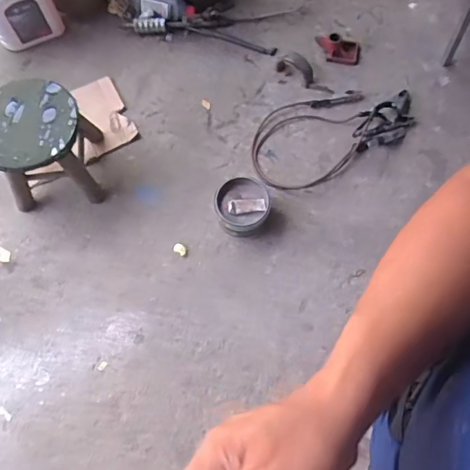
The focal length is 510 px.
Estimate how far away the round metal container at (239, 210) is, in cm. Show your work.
Edge pixels: (242, 176), (242, 237)
Actual size ≈ 16.8 cm
Size in pixels = 237 - 176 = 61 px
Distance = focal length × actual size / size in pixels = 510 × 16.8 / 61 = 140.5 cm
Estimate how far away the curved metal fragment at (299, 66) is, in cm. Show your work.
Edge pixels: (276, 62), (314, 82)
Actual size ≈ 13.2 cm
Size in pixels = √((314 - 276)² + (82 - 62)²) = 43 px
Distance = focal length × actual size / size in pixels = 510 × 13.2 / 43 = 156.6 cm
